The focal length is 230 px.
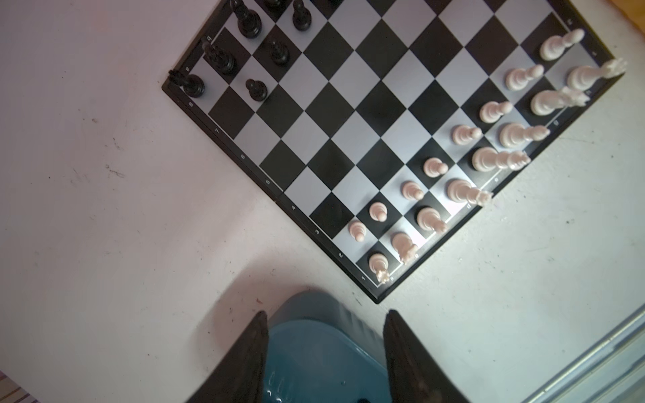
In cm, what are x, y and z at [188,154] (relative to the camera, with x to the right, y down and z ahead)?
(-13.8, -4.2, 23.1)

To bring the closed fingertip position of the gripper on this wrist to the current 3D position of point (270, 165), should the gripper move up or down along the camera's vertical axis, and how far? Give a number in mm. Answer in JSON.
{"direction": "up", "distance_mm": 80}

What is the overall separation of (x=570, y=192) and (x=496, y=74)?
135mm

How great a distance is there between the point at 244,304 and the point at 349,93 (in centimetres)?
23.4

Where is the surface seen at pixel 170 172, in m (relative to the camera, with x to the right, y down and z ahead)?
(-0.160, -0.025, 0.235)

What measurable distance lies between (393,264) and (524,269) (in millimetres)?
140

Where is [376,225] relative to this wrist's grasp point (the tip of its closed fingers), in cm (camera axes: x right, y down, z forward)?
(5.1, -2.6, 12.1)

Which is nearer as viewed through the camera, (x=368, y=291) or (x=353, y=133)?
(x=353, y=133)

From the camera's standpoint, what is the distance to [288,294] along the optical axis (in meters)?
0.248

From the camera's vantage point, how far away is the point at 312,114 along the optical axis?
0.203m

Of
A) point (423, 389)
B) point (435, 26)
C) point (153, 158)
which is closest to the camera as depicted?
point (423, 389)

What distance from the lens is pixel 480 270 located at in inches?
9.20

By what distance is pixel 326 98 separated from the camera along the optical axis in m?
0.200

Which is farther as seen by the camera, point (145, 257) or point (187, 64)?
point (145, 257)

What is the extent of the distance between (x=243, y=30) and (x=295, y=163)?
4.38 inches

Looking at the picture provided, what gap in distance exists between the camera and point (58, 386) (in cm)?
28.7

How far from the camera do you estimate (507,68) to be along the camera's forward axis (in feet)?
0.620

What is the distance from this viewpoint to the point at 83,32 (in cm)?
21.9

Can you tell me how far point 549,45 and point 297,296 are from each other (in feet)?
0.982

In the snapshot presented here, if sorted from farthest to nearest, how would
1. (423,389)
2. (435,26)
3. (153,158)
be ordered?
(153,158), (435,26), (423,389)

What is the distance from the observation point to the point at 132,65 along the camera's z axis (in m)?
0.221

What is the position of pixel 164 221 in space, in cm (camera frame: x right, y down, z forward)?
(-17.3, 2.3, 24.4)

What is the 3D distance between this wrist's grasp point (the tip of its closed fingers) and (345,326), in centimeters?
12.0

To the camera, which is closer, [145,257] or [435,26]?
[435,26]

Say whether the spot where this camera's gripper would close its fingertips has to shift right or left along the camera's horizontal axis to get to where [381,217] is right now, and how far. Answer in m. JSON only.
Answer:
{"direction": "right", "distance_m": 0.050}

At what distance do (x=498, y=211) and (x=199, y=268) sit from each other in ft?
1.045

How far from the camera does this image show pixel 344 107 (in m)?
0.200
